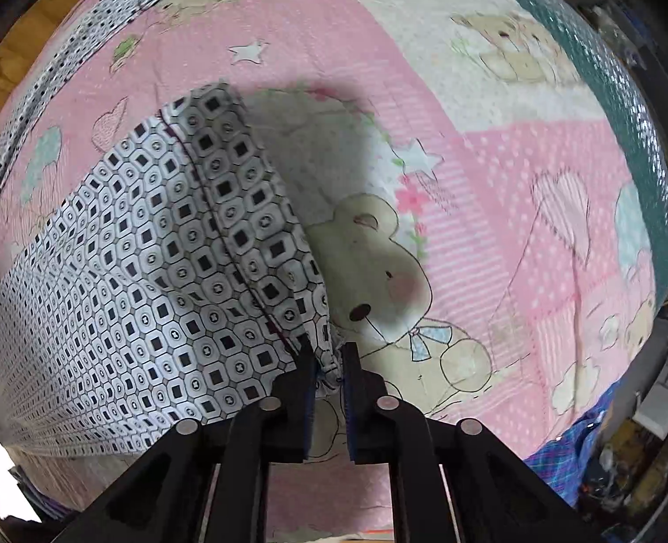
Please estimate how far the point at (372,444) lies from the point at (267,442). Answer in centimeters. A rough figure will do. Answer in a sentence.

The point at (372,444) and the point at (267,442) are 3 centimeters apart.

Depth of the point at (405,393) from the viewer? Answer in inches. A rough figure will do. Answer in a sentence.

The point at (405,393) lies at roughly 5 inches from the camera.

